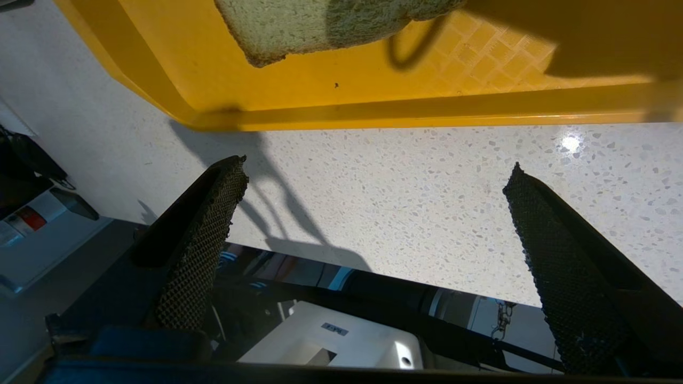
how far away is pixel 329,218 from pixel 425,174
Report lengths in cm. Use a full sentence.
As the crow flies, pixel 425,174 to pixel 329,218 is 13 centimetres.
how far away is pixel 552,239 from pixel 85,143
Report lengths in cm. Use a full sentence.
As the crow flies, pixel 85,143 to pixel 552,239 is 66 centimetres.
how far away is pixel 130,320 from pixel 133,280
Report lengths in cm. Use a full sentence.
As the crow flies, pixel 133,280 to pixel 130,320 is 1 centimetre.
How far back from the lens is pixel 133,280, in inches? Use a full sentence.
The distance between the lens and pixel 133,280 is 3 inches.
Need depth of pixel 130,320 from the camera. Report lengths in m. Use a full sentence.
The camera is separated from pixel 130,320 by 0.06 metres.
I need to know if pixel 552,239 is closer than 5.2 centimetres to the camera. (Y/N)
N.
